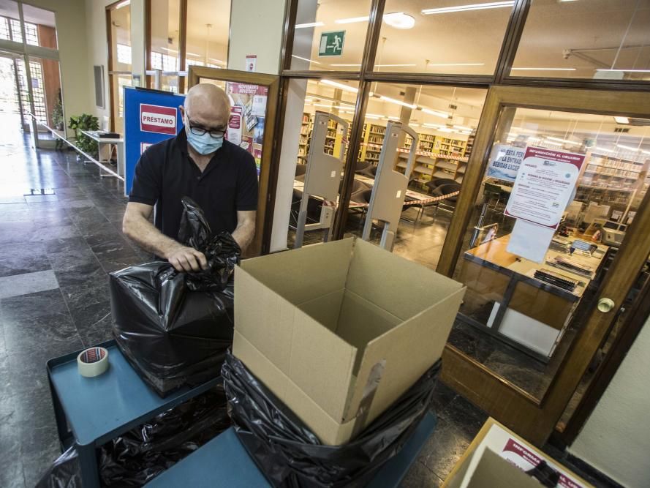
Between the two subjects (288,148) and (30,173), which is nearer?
(288,148)

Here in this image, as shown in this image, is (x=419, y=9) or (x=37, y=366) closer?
(x=37, y=366)

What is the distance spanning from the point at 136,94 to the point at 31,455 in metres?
2.97

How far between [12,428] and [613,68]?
3555 millimetres

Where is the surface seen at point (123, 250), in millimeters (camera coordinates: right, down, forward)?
(-2297, 75, 3626)

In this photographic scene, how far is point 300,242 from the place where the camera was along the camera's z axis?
3.74m

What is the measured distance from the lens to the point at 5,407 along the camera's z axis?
173 cm

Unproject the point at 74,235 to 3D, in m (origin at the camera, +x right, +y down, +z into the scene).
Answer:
(-3.01, -0.10, 3.81)

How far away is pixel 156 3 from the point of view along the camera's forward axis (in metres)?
5.21

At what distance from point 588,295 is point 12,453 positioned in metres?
4.86

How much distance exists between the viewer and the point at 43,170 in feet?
20.6

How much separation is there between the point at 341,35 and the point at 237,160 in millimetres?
2239

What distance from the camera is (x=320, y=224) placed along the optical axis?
201 inches

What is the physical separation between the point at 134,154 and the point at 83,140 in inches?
244

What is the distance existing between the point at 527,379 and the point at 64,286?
4.05m

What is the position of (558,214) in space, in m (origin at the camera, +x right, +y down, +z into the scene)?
(1.28, -0.16, 1.79)

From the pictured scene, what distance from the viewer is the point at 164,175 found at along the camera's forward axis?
1.58m

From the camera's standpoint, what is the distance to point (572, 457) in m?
1.91

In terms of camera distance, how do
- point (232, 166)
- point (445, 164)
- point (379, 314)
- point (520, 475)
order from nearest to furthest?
point (520, 475) → point (379, 314) → point (232, 166) → point (445, 164)

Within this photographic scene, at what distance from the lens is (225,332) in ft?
3.40

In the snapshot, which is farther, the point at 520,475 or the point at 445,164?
the point at 445,164

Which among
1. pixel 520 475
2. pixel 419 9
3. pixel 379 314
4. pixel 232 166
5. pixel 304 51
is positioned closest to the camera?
pixel 520 475

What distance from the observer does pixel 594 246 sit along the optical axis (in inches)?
133
